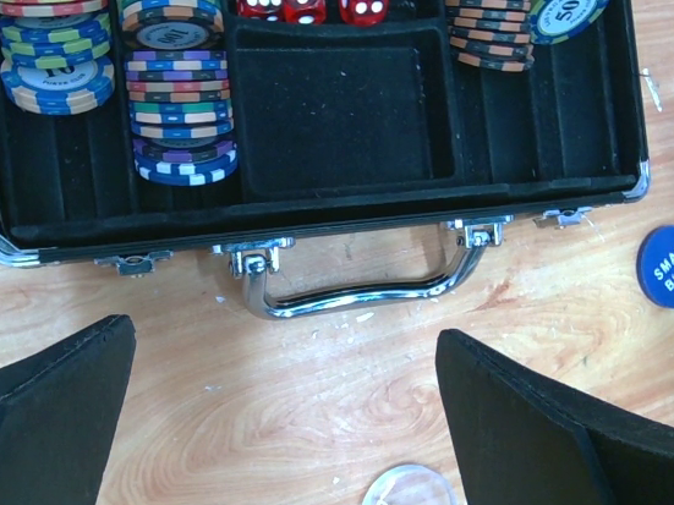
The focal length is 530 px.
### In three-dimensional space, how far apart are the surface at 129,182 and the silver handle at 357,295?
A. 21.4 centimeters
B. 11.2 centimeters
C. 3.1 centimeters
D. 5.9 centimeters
B. 11.2 centimeters

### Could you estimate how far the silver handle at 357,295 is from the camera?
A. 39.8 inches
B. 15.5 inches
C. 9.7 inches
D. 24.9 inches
C. 9.7 inches

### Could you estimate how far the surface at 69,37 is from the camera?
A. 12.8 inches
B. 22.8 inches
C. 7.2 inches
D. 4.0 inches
C. 7.2 inches

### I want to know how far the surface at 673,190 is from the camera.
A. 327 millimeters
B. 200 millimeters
A. 327 millimeters

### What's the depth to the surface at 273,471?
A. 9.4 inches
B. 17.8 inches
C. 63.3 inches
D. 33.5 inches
A. 9.4 inches

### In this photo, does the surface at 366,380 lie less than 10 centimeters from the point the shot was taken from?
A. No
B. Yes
A. No

